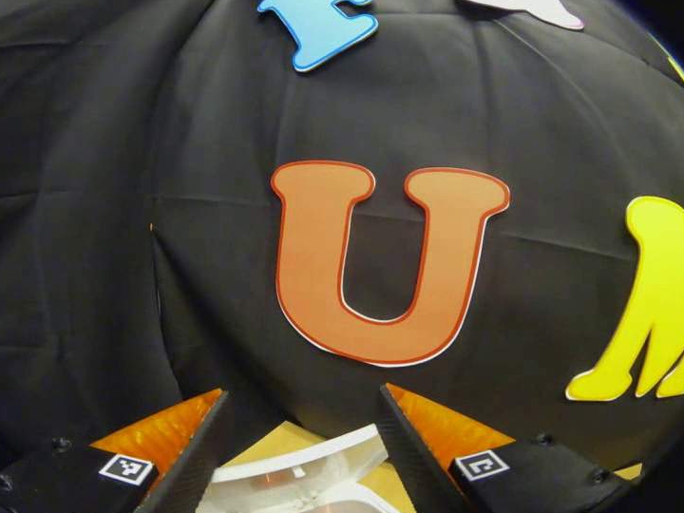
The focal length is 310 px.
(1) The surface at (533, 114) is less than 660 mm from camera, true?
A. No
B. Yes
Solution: B.
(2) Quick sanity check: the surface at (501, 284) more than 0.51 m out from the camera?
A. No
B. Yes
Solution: A.
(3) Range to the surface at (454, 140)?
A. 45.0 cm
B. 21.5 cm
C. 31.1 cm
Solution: C.
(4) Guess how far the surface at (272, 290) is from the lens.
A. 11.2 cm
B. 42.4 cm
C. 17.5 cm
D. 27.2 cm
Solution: B.
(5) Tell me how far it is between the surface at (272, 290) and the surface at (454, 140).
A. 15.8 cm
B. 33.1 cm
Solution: B.
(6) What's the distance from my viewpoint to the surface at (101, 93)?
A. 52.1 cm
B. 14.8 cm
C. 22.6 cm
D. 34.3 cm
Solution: D.
